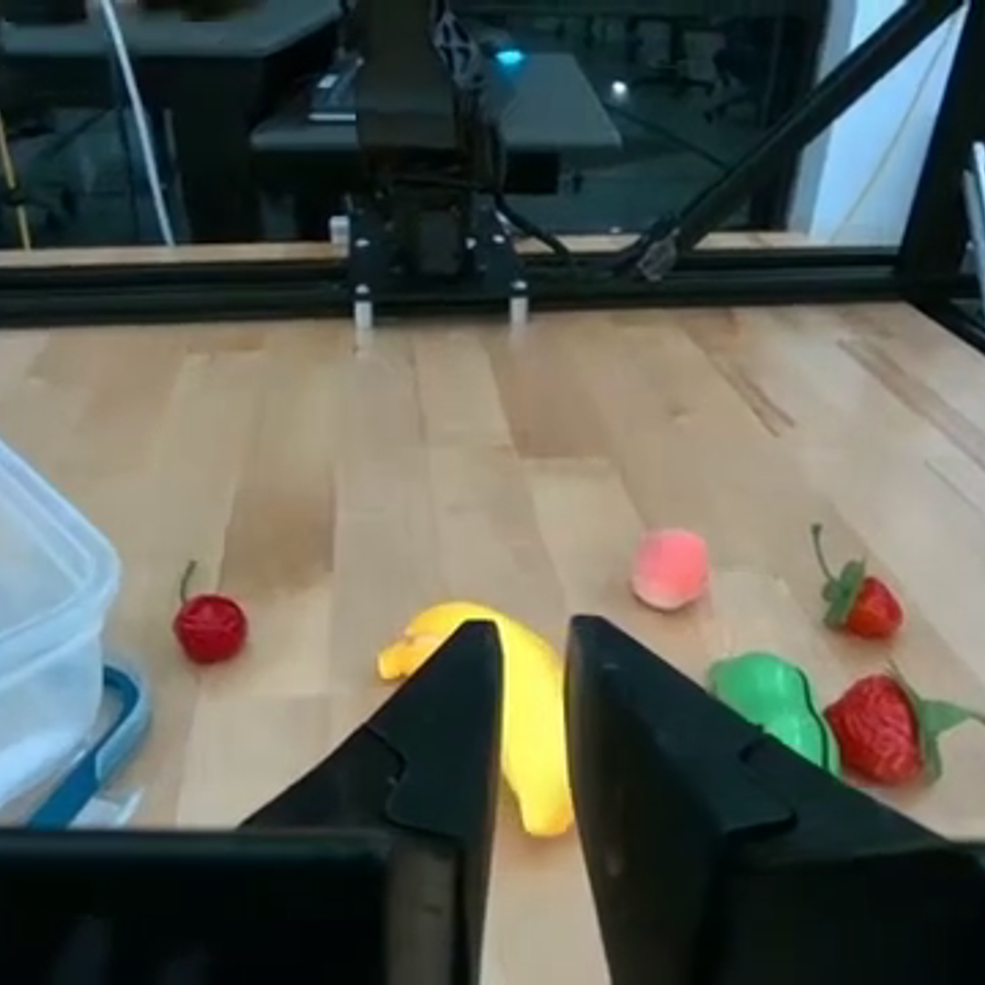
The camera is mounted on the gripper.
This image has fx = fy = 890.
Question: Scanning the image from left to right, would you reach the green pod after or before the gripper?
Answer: After

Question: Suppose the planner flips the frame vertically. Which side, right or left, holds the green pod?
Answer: Right

